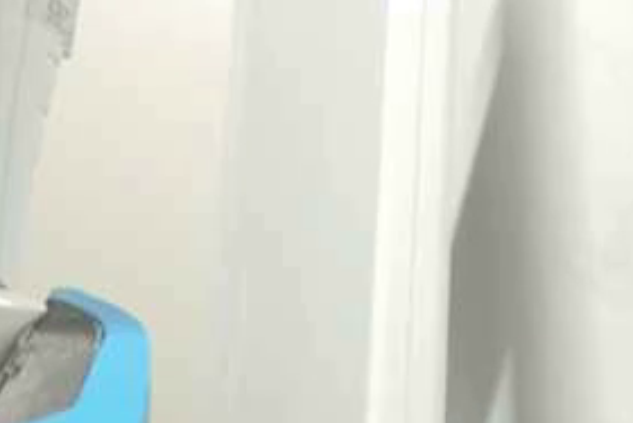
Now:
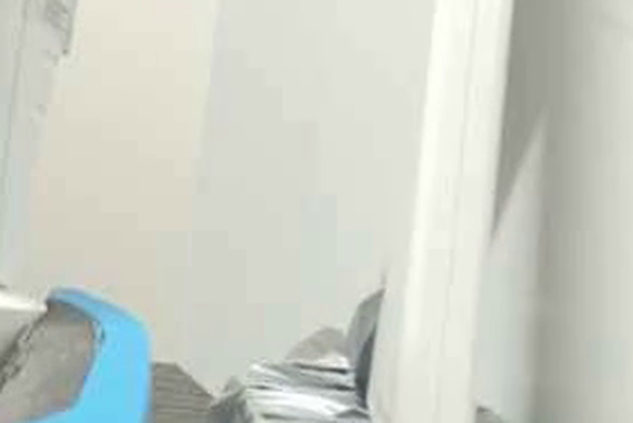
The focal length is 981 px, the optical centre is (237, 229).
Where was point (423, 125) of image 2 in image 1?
[368, 400]
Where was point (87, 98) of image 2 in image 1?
[121, 256]
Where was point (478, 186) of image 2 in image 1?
out of view
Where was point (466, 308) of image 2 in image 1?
out of view
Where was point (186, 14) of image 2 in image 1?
[214, 170]
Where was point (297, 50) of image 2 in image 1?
[289, 254]
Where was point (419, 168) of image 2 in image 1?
out of view
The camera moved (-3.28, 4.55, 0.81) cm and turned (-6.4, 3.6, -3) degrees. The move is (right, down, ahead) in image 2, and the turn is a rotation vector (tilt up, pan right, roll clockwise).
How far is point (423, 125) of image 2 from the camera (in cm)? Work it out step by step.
In image 1: (368, 400)
Lens distortion: small
Corrected for the turn = (368, 400) rotated by (6.4, -3.6, 3) degrees = (298, 293)
Parallax in y = 293 - 125 = 168 px
Pixels from centre = 293 - 229 = 64 px
Depth = (focal length * move down - pixels from centre * move ahead) / parallax = (981 * 4.55 - 64 * 0.81) / 168 = (4463.55 - 51.84) / 168 = 4411.71 / 168 = 26.3 cm
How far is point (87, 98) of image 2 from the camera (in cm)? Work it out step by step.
In image 1: (121, 256)
Lens distortion: small
Corrected for the turn = (121, 256) rotated by (6.4, -3.6, 3) degrees = (59, 138)
Parallax in y = 138 - 98 = 40 px
Pixels from centre = 138 - 229 = -91 px
Depth = (focal length * move down - pixels from centre * move ahead) / parallax = (981 * 4.55 - (-91) * 0.81) / 40 = (4463.55 - (-73.71)) / 40 = 4537.26 / 40 = 113.4 cm
